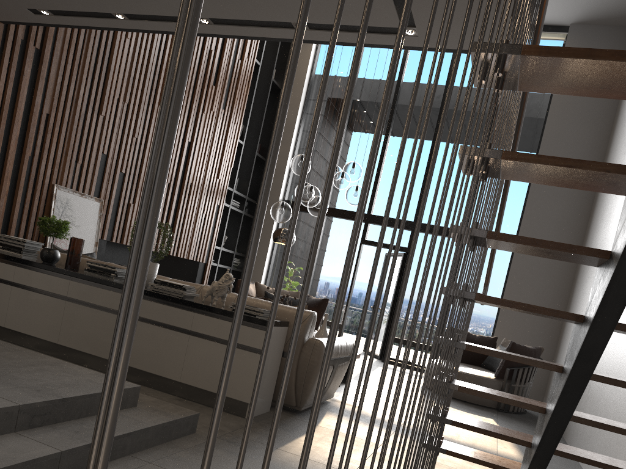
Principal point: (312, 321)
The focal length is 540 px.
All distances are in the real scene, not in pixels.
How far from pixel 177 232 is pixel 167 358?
426cm

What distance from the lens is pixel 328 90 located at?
32.9 feet

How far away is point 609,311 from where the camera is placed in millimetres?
1821

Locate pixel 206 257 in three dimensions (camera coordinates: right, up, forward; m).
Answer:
(-1.72, 1.04, 8.64)

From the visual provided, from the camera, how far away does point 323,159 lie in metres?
10.0

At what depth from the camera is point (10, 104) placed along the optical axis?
4914mm

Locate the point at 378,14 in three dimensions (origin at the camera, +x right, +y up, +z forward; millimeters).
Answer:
(386, 1820, 3173)

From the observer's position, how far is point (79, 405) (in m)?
2.55

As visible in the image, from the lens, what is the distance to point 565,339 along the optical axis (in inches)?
299

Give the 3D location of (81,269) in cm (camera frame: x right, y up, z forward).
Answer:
(-203, 45, 467)

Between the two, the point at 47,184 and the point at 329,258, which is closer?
the point at 47,184

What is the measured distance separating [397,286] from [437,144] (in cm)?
871

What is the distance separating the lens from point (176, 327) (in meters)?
3.88

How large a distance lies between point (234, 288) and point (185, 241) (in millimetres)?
2396

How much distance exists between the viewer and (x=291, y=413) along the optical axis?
13.7ft

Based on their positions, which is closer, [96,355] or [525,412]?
[96,355]

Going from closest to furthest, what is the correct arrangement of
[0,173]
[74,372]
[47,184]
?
[74,372], [0,173], [47,184]

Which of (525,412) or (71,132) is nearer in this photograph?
(71,132)

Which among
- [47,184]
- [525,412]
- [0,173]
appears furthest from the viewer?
[525,412]

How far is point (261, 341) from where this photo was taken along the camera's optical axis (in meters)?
3.66

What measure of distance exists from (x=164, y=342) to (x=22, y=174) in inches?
104

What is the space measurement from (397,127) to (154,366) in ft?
24.0

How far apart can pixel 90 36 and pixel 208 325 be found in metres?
3.78
